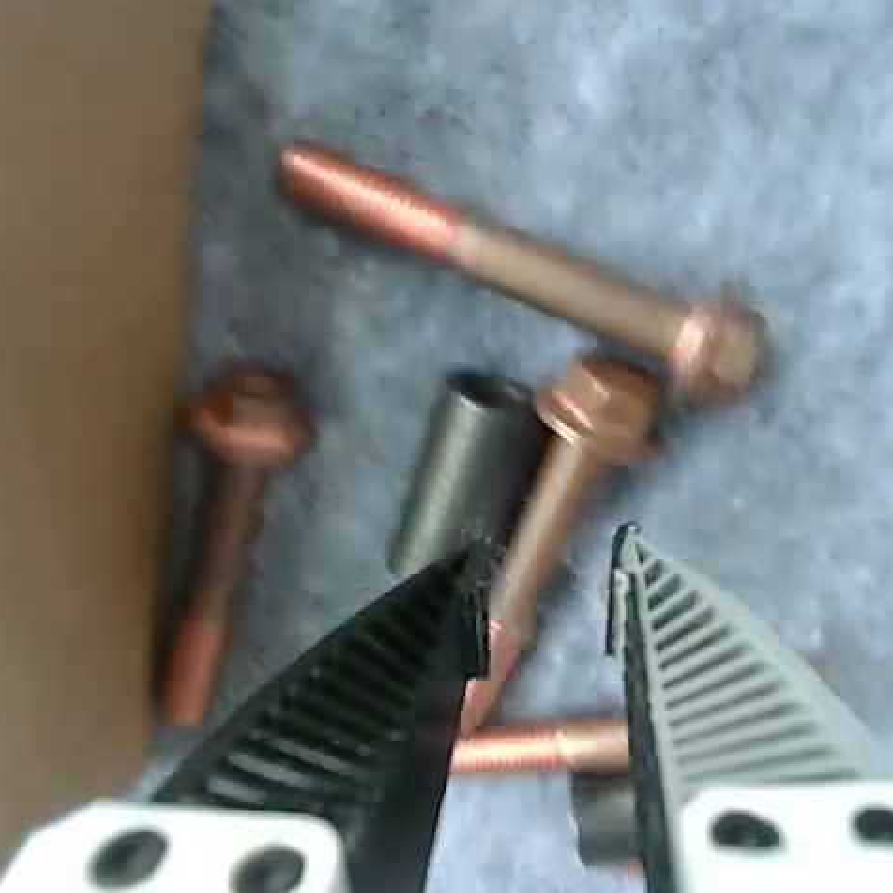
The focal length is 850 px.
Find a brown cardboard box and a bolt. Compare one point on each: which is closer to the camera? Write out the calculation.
Brown cardboard box: at (63, 82), depth ≈ 9.7 cm
Bolt: at (711, 344), depth ≈ 12.1 cm
Comparison: 9.7 < 12.1
Answer: brown cardboard box
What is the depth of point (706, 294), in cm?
13.2
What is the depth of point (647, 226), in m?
0.129
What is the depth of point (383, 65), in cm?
12.6
